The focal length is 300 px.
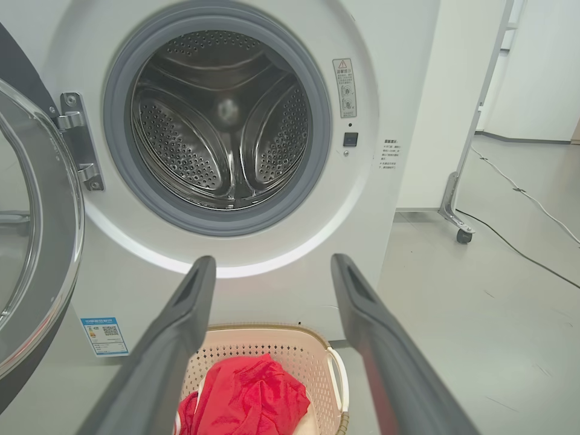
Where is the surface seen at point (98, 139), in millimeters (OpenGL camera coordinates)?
(-287, 117, -422)

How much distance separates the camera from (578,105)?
2.73 m

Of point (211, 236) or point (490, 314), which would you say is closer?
point (211, 236)

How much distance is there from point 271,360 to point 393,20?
22.06 inches

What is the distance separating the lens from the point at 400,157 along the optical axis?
49.6 cm

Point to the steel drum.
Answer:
(225, 127)

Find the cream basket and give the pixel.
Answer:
(331, 374)

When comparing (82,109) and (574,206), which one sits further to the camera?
(574,206)

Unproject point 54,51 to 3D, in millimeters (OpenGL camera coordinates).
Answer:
(-302, 215, -353)

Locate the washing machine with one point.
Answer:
(401, 90)

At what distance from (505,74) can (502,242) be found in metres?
2.14

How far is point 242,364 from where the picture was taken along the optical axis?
0.52 meters

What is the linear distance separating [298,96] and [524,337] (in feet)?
2.75

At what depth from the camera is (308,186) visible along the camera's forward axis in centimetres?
50.9

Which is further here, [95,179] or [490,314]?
[490,314]

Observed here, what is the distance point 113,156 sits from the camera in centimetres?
43.4

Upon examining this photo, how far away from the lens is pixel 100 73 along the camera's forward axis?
0.39 metres

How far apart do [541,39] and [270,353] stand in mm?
3299

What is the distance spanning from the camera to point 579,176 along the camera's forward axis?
2.06 meters

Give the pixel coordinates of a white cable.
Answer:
(565, 228)

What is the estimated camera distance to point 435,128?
1.19 m
